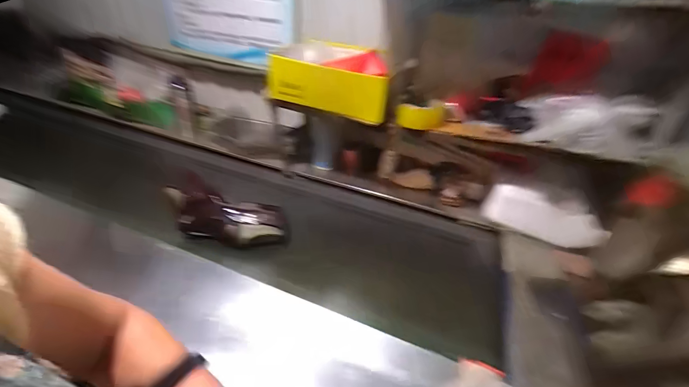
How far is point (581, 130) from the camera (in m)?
0.70
